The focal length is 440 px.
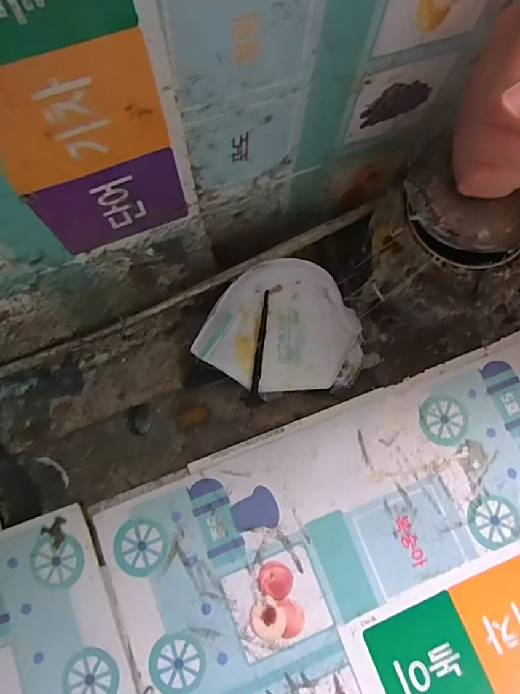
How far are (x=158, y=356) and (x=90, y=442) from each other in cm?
9.0

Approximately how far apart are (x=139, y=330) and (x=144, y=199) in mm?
132

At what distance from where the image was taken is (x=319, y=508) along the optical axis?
34.7 cm

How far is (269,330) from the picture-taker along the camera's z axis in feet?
1.15

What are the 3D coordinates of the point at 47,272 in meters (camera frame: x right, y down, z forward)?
(-0.152, -0.053, 0.317)

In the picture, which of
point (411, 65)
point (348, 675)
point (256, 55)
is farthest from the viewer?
point (348, 675)

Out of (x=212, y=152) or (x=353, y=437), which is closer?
(x=212, y=152)

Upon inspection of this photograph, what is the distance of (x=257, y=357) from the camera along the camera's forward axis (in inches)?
13.80

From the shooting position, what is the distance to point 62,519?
0.33 metres

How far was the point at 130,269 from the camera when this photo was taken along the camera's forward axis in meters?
0.35

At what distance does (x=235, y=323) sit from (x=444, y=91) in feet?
0.73

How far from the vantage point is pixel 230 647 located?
321 mm

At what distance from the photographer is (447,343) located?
0.38 metres

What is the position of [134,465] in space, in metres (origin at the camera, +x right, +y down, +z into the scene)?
(-0.102, 0.096, 0.361)

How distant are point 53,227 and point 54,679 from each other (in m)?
0.32

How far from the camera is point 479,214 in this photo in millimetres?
259

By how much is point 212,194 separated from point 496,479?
0.31 metres

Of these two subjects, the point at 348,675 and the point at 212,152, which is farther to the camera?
the point at 348,675

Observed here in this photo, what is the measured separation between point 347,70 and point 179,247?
168 millimetres

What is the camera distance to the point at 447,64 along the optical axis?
0.28m

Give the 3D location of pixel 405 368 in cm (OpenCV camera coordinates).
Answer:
(12.3, 1.8, 37.6)

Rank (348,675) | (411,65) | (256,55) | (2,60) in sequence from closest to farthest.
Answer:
1. (2,60)
2. (256,55)
3. (411,65)
4. (348,675)

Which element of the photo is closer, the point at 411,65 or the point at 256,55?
the point at 256,55
